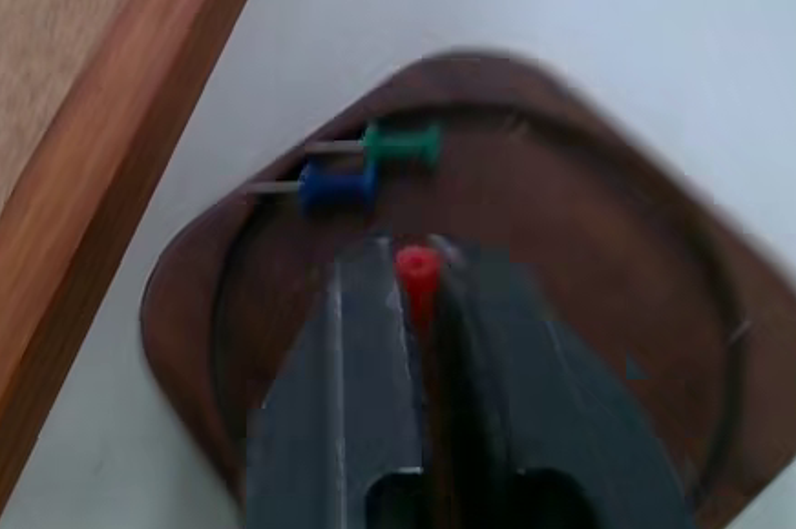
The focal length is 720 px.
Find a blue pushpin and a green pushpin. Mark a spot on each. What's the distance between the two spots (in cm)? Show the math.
Blue pushpin: pixel (320, 188), depth ≈ 12.9 cm
Green pushpin: pixel (384, 146), depth ≈ 13.3 cm
Difference in the image plane ≈ 1.4 cm
Depth difference = 13.3 − 12.9 = 0.4 cm
Straight-line distance = √(difference in the image plane² + depth difference²) = √(1.4² + 0.4²) = 1.5 cm
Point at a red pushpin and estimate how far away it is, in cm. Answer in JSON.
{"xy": [417, 261], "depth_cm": 9.1}
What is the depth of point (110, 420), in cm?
12.2
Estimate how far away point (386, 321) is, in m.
0.075
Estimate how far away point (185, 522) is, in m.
0.115
